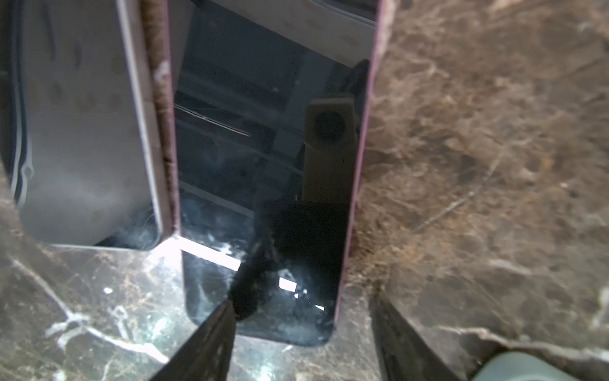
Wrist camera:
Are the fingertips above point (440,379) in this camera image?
yes
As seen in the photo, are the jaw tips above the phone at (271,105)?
no
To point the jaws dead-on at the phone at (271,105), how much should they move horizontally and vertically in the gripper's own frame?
left: 1.1 cm, up: 7.7 cm
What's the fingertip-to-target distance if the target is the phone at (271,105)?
8.2 cm
